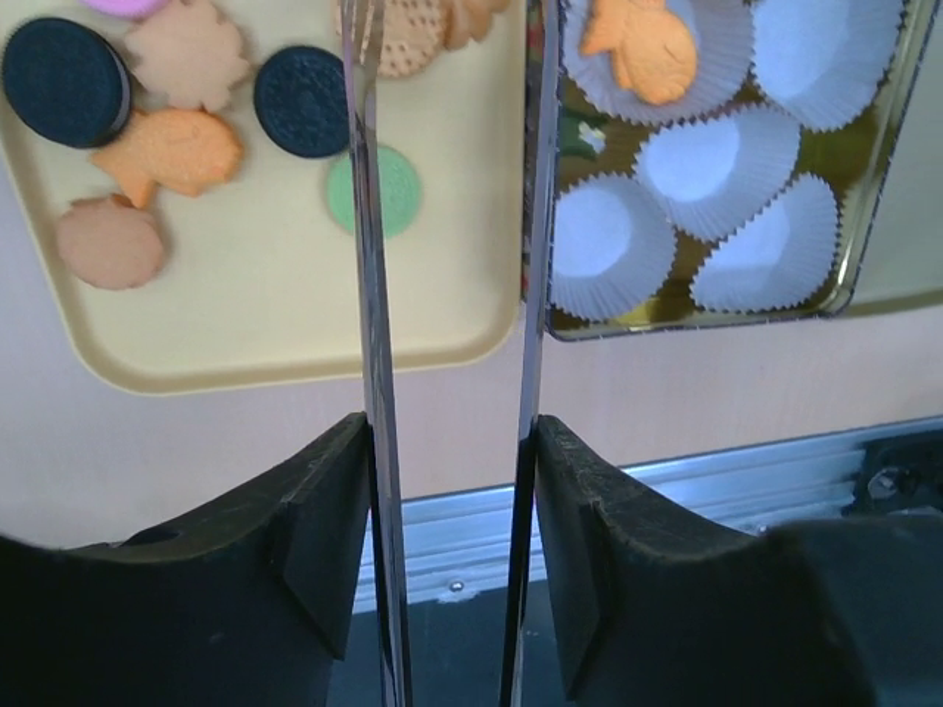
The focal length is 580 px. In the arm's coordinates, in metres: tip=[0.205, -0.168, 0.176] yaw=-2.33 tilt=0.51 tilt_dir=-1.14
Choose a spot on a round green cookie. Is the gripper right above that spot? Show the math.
Round green cookie: pixel (401, 187)
Going straight down, the gripper lands at: (399, 267)
Error right in the picture ≈ 0.002 m
Error up in the picture ≈ 0.040 m
Picture right, in the arm's axes = (cos(yaw), sin(yaw)) = (cos(-2.33), sin(-2.33)) = (-0.688, -0.725)
Picture up, in the arm's axes = (-sin(yaw), cos(yaw)) = (0.725, -0.688)
Move = error right × picture right + error up × picture up = 0.002 × (-0.688, -0.725) + 0.040 × (0.725, -0.688) = (0.028, -0.029) m
Goal = tip + move = (0.205, -0.168) + (0.028, -0.029) = (0.233, -0.197) m
Distance to move = √(0.028² + (-0.029)²) = 0.040 m
Lined up (within 0.02 m)? 0.040 ≥ 0.02, so no
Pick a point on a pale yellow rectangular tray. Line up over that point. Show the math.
Pale yellow rectangular tray: pixel (251, 305)
Going straight down, the gripper lands at: (399, 267)
Error right in the picture ≈ -0.076 m
Error up in the picture ≈ -0.016 m
Picture right, in the arm's axes = (cos(yaw), sin(yaw)) = (cos(-2.33), sin(-2.33)) = (-0.688, -0.725)
Picture up, in the arm's axes = (-sin(yaw), cos(yaw)) = (0.725, -0.688)
Move = error right × picture right + error up × picture up = -0.076 × (-0.688, -0.725) + (-0.016) × (0.725, -0.688) = (0.041, 0.066) m
Goal = tip + move = (0.205, -0.168) + (0.041, 0.066) = (0.246, -0.102) m
Distance to move = √(0.041² + 0.066²) = 0.078 m
Lined up to begin with (within 0.02 m)? 0.078 ≥ 0.02, so no
